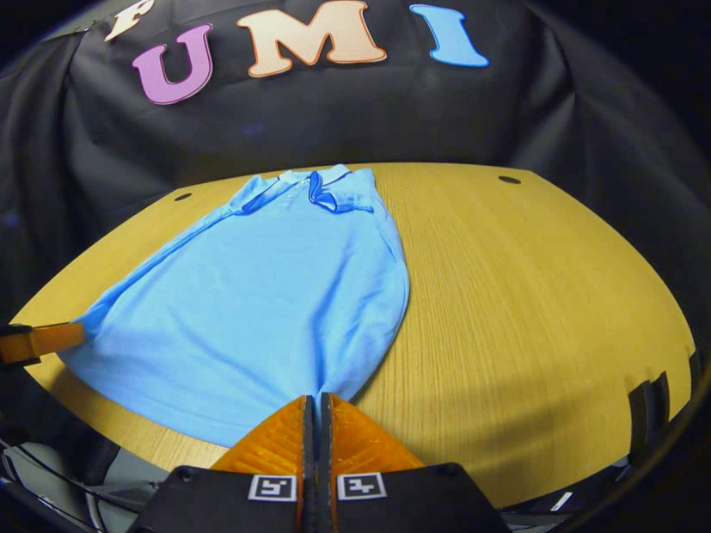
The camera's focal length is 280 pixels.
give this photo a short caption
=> grippers handling a blue polo shirt
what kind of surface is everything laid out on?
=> a light wooden tabletop
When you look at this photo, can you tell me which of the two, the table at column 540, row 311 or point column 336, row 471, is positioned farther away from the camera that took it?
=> The table at column 540, row 311.
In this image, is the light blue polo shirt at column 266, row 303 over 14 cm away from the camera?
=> Yes
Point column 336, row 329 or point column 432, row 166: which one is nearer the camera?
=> Point column 336, row 329 is closer to the camera.
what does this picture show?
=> a gripper with orange fingers is holding the edge of a light blue polo shirt on a wooden table, while another orange gripper finger touches it on the left and colorful letters hang on a black cloth behind.
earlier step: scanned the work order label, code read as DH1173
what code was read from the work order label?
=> the code on the work order label was DH1173.
